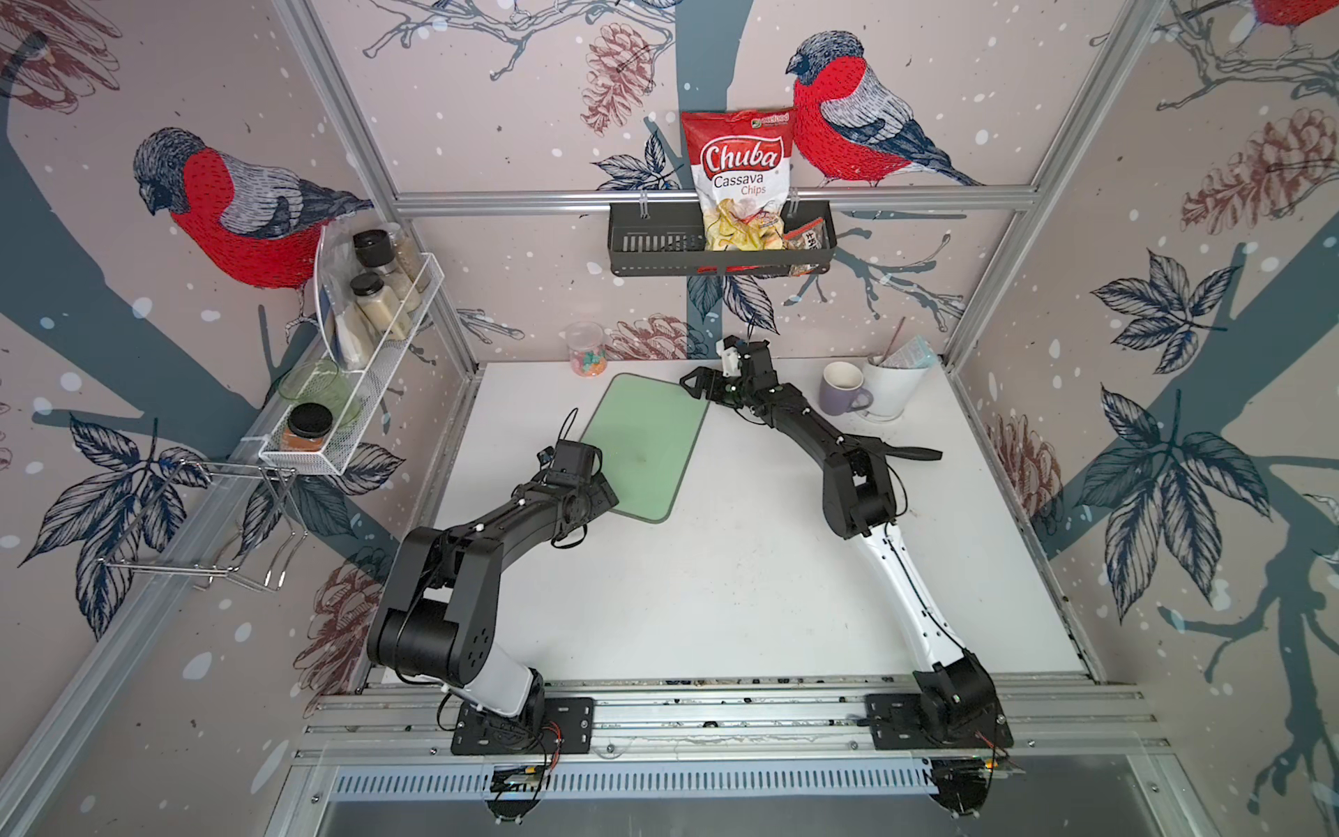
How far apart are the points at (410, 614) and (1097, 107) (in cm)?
117.9
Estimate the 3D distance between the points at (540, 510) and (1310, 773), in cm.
92.1
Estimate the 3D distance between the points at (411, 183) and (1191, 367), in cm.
125.6
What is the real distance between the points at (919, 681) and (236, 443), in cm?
94.3
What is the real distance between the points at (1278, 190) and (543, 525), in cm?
94.3
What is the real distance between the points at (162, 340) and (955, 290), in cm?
134.9
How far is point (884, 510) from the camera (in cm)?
75.1
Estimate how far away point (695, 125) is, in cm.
79.4
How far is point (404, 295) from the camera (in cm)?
83.1
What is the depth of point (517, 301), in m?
1.145
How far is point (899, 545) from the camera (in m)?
0.727
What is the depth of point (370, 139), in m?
0.856
